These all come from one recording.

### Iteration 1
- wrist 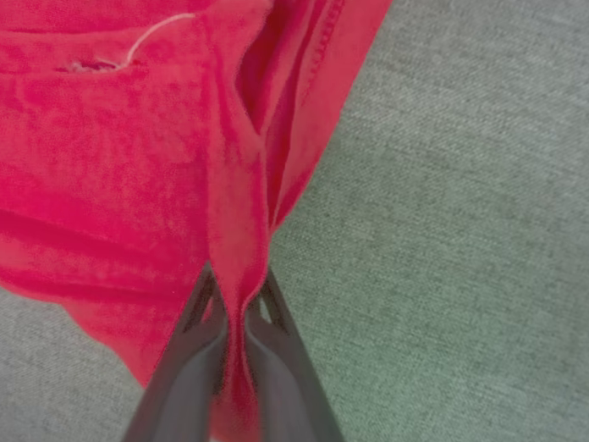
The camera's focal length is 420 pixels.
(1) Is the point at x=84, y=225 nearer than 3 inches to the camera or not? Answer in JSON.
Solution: {"value": false}
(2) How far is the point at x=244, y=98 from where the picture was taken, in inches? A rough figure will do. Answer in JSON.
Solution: {"value_in": 4}

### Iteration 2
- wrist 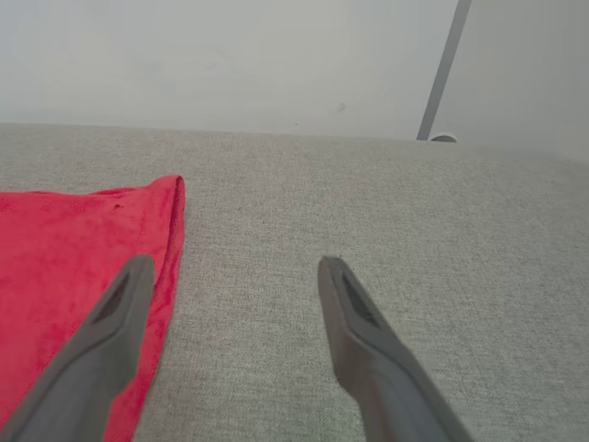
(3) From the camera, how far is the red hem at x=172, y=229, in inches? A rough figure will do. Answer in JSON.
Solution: {"value_in": 8}
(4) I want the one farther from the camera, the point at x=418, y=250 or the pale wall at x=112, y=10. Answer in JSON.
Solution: {"value": "pale wall at x=112, y=10"}
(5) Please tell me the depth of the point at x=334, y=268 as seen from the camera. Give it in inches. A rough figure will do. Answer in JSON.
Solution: {"value_in": 4}
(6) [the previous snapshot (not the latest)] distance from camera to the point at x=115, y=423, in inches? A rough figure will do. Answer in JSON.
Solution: {"value_in": 5}
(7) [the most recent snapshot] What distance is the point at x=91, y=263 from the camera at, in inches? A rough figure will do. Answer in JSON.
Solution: {"value_in": 7}

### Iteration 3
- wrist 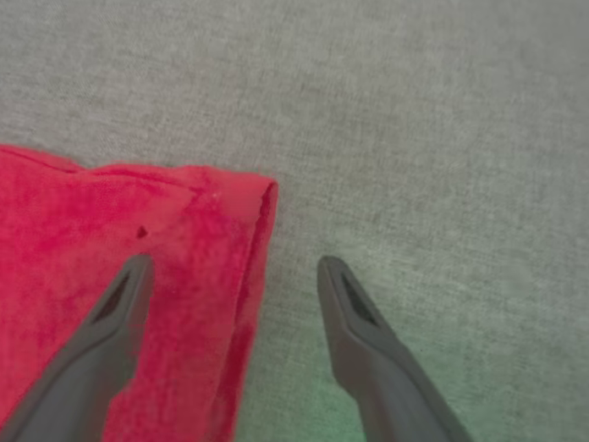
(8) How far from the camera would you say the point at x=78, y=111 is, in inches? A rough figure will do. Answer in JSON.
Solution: {"value_in": 5}
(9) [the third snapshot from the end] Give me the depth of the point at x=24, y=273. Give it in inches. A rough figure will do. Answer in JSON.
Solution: {"value_in": 5}
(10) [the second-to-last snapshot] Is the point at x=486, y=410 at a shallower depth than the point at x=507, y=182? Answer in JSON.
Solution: {"value": true}
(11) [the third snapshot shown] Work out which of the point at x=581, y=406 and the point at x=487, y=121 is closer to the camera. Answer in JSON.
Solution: {"value": "point at x=581, y=406"}
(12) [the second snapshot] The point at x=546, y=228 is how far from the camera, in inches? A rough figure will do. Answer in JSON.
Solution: {"value_in": 11}
